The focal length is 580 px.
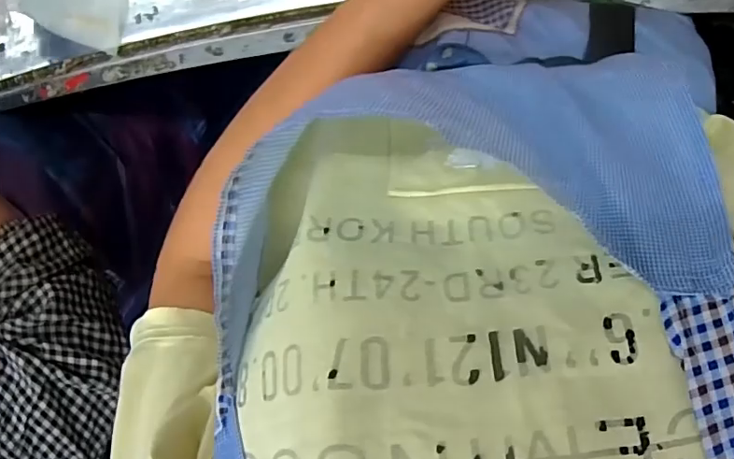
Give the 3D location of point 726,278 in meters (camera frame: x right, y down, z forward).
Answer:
(0.101, 0.016, 0.141)

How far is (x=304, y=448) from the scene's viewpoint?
0.15 m

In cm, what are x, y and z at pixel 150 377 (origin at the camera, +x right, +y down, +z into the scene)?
(-10.3, 6.8, 24.8)

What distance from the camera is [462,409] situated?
14.8 cm

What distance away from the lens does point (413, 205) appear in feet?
0.64

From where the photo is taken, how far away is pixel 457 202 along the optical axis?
0.19 m

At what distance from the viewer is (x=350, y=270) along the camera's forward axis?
6.94 inches

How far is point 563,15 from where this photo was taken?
301mm

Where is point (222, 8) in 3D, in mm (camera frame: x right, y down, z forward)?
(-122, -167, 424)

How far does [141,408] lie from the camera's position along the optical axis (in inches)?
9.39

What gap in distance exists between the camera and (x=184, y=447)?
0.19 meters

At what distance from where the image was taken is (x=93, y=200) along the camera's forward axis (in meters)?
0.54
